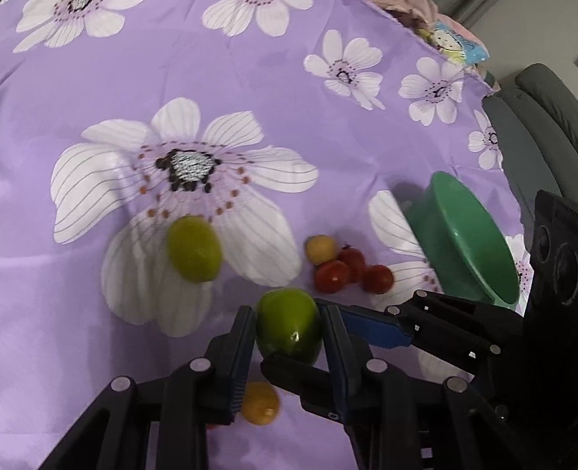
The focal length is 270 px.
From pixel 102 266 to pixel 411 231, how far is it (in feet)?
0.929

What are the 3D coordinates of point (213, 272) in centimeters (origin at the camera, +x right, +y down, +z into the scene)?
(-4.8, 2.4, 16.6)

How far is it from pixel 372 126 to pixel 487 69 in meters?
1.021

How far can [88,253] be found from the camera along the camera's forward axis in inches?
5.09

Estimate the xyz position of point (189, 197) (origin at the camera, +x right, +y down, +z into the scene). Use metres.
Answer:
(-0.073, -0.028, 0.190)

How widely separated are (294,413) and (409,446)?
136 millimetres

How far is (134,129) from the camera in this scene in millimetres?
206

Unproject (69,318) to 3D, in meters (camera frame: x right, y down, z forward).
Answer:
(-0.132, 0.048, 0.116)

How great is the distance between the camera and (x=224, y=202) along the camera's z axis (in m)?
0.208

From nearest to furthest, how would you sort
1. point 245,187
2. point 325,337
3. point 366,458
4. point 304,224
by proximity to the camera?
point 366,458 → point 325,337 → point 245,187 → point 304,224

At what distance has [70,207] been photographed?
0.136m

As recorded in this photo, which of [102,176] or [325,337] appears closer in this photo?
[325,337]

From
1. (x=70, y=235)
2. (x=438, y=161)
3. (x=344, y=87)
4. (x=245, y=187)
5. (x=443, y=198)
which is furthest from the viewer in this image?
(x=438, y=161)

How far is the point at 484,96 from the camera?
667 millimetres

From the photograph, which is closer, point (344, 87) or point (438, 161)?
point (344, 87)

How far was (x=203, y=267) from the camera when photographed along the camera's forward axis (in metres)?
0.161

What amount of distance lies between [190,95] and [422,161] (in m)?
0.458

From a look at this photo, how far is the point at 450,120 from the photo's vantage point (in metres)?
0.670

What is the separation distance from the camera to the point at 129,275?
135 millimetres

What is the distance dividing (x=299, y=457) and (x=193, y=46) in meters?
0.511

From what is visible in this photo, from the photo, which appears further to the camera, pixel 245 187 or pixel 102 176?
pixel 245 187

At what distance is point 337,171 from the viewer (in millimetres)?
273

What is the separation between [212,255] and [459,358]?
0.155 m
